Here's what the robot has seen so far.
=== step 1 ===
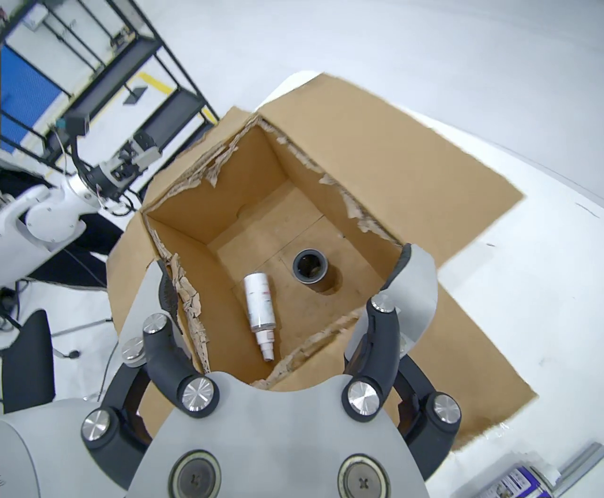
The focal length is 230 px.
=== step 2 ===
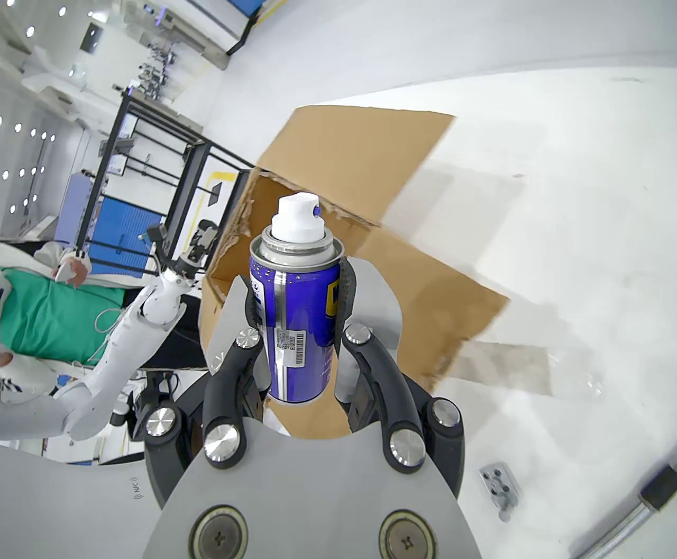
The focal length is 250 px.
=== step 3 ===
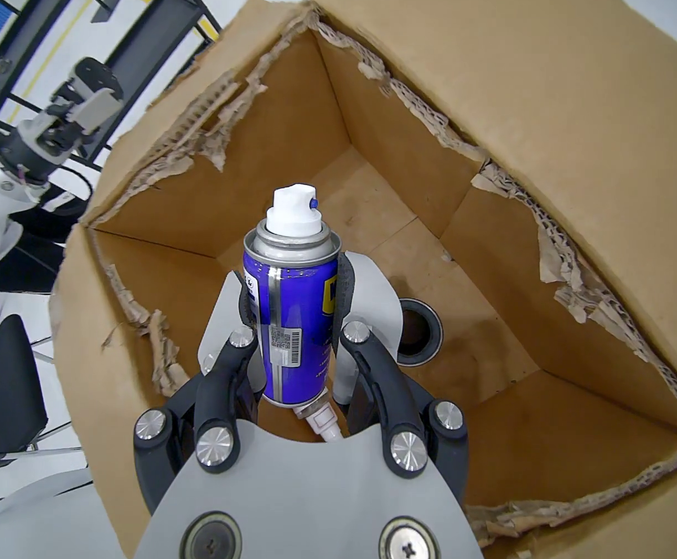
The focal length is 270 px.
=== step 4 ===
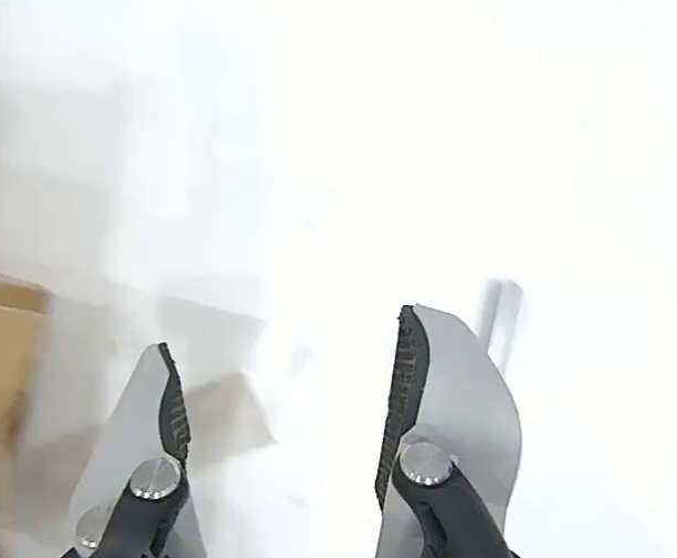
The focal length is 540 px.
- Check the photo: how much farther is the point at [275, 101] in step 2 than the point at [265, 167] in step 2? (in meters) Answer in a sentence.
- Compared with the point at [265, 167] in step 2, the point at [275, 101] in step 2 is farther from the lens by 2.102 metres.
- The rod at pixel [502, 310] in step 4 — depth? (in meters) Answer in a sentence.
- Relative to the camera, the rod at pixel [502, 310] in step 4 sits at a depth of 0.288 metres.
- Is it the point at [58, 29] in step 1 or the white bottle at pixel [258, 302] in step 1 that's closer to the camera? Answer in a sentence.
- Depth-wise, of the point at [58, 29] in step 1 and the white bottle at pixel [258, 302] in step 1, the nearer is the white bottle at pixel [258, 302] in step 1.
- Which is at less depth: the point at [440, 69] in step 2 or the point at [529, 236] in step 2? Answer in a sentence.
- The point at [440, 69] in step 2 and the point at [529, 236] in step 2 differ in depth, and the closer of them is the point at [529, 236] in step 2.
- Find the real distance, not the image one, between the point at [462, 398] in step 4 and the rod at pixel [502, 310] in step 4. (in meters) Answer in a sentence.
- The Euclidean distance from the point at [462, 398] in step 4 to the rod at pixel [502, 310] in step 4 measures 0.203 metres.
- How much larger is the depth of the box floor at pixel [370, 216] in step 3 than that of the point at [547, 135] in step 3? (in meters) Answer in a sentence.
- The depth of the box floor at pixel [370, 216] in step 3 exceeds that of the point at [547, 135] in step 3 by 0.175 metres.
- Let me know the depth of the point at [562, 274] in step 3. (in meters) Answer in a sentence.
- In camera coordinates, the point at [562, 274] in step 3 has a depth of 0.117 metres.
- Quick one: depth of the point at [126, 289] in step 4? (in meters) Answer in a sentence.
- As far as I can tell, the point at [126, 289] in step 4 is 0.333 metres from the camera.
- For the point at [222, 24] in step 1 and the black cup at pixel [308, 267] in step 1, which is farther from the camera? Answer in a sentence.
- Comparing the point at [222, 24] in step 1 with the black cup at pixel [308, 267] in step 1, the object at greater depth is the point at [222, 24] in step 1.
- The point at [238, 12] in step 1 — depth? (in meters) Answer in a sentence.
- The point at [238, 12] in step 1 sits 2.215 metres from the camera.
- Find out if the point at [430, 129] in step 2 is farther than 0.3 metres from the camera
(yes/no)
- No.
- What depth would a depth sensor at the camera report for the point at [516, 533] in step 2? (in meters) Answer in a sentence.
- As far as I can tell, the point at [516, 533] in step 2 is 0.225 metres from the camera.
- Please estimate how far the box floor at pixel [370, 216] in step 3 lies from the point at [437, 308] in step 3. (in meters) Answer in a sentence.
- The point at [437, 308] in step 3 lies at a distance from the box floor at pixel [370, 216] in step 3 of about 0.118 metres.
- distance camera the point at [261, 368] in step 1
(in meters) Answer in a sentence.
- The camera is separated from the point at [261, 368] in step 1 by 0.329 metres.
